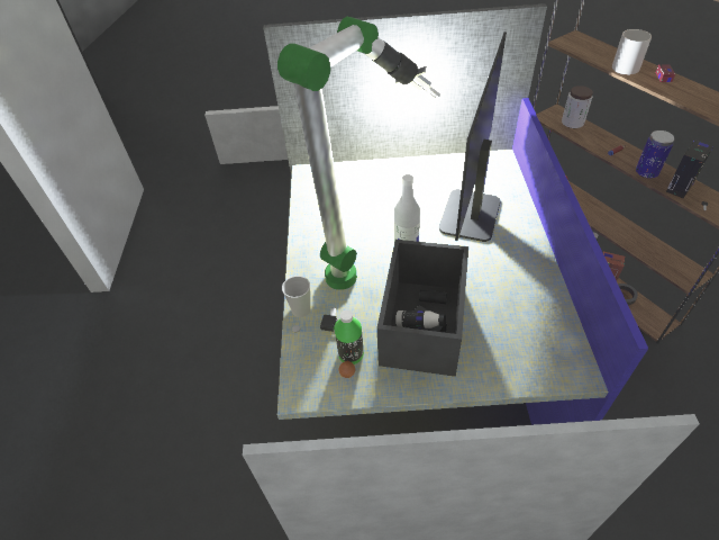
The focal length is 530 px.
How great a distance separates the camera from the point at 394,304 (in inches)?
59.49

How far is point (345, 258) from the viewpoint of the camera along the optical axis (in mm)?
1471

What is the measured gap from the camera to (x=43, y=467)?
1.95 meters

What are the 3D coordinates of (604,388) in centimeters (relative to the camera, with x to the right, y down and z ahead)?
(60.7, 29.3, 130.8)

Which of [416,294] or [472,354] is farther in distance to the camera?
[416,294]

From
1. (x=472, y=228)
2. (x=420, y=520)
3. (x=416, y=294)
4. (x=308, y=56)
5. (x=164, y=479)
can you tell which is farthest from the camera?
(x=164, y=479)

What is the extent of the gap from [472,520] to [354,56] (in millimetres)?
1383

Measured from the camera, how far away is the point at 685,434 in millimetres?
1011

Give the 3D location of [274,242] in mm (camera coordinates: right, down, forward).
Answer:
(-427, -139, 2659)

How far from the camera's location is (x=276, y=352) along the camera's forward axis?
2.23 metres

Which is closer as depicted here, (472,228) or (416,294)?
(416,294)

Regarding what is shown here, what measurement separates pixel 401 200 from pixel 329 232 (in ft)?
0.74

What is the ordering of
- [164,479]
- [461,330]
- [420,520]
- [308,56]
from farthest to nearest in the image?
[164,479], [420,520], [461,330], [308,56]

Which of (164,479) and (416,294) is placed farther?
(164,479)

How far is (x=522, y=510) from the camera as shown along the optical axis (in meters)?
1.32

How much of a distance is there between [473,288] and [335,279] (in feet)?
1.32

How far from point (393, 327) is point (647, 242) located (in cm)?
137.5

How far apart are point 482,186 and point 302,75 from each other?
76.2 cm

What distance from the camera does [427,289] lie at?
5.052 ft

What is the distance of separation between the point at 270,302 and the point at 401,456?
4.867 ft

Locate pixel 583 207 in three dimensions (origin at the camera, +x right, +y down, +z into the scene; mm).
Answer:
(952, -265, 2245)

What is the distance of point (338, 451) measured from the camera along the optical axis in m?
0.99

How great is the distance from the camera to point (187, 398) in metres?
2.11
